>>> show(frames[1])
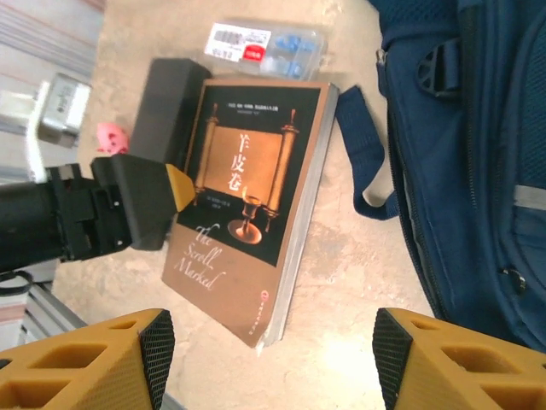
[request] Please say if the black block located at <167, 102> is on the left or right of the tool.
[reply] left
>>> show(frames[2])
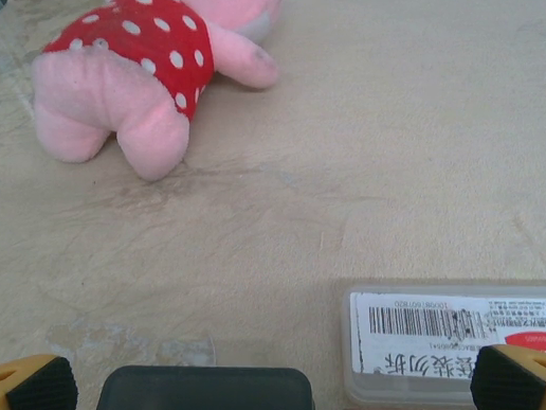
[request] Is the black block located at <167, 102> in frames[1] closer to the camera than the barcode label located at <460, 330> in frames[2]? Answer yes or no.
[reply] no
